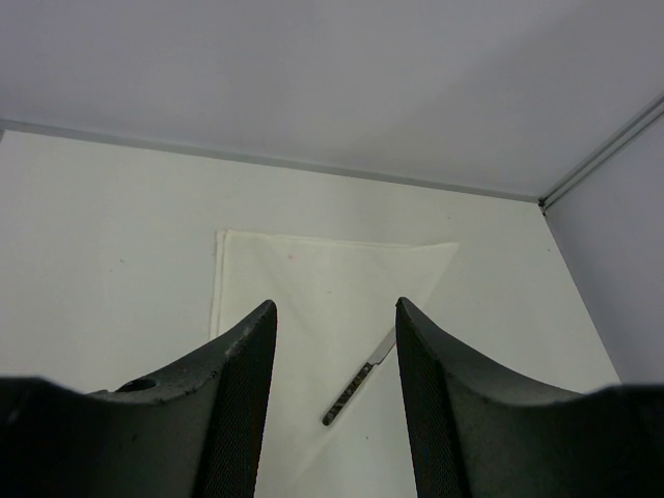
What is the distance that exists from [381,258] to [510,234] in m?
0.36

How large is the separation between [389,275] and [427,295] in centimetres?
8.0

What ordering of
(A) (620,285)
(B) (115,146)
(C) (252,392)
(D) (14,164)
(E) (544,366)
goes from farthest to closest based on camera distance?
(A) (620,285), (E) (544,366), (B) (115,146), (D) (14,164), (C) (252,392)

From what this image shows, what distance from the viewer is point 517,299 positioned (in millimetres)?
817

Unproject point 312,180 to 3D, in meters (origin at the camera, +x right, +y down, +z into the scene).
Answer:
(-0.049, -0.140, 0.802)

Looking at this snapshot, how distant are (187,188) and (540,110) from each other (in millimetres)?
682

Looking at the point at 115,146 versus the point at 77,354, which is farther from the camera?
the point at 115,146

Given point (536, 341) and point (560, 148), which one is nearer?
point (536, 341)

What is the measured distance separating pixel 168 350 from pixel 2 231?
28.3 centimetres

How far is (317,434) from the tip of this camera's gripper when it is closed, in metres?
0.47

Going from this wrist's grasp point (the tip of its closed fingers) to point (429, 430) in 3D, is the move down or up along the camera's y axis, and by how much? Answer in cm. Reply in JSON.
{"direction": "down", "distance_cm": 2.2}

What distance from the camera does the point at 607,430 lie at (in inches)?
1.46

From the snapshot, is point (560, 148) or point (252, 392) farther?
point (560, 148)

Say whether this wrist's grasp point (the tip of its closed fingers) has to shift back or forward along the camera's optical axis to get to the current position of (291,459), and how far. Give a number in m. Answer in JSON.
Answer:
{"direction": "forward", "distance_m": 0.379}

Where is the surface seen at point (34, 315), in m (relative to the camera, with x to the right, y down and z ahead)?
(-0.388, 0.083, 0.514)

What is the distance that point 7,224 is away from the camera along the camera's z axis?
1.842 feet

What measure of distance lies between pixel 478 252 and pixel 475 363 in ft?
2.65

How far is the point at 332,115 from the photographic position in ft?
2.40

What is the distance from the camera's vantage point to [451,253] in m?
0.82

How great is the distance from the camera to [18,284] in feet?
1.73

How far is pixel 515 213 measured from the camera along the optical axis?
3.172 ft

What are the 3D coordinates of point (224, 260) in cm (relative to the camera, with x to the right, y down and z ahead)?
(-17.9, 1.6, 64.5)

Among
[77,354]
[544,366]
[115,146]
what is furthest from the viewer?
[544,366]

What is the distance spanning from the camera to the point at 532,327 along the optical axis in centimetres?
79.0

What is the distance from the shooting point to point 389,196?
0.85 metres

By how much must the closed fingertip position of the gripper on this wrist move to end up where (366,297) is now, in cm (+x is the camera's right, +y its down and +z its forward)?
(5.1, 6.1, 55.0)

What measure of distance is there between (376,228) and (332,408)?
35.0 centimetres
